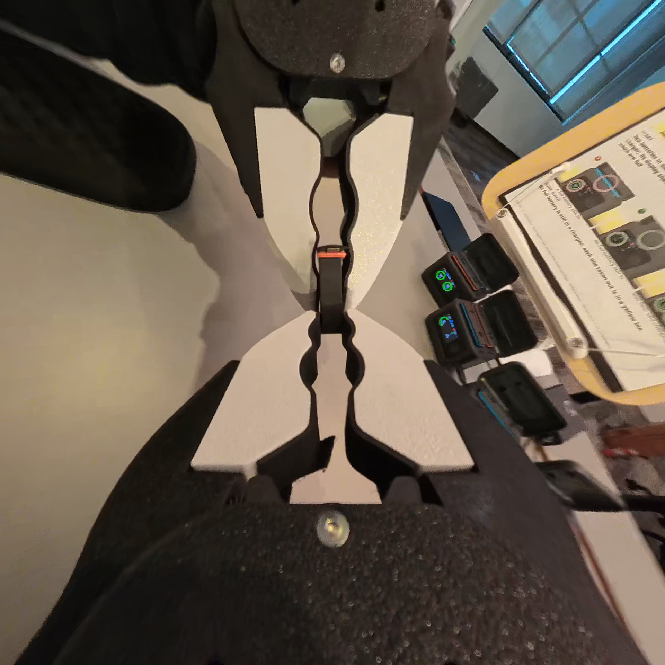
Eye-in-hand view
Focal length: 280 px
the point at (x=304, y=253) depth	5.2 inches
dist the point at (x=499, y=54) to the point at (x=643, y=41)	82.9 inches
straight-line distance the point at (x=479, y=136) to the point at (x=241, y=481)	225.5 inches
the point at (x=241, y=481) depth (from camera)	2.4 inches
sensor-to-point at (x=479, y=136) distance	170.1 inches
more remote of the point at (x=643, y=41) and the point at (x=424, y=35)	The point at (x=643, y=41)
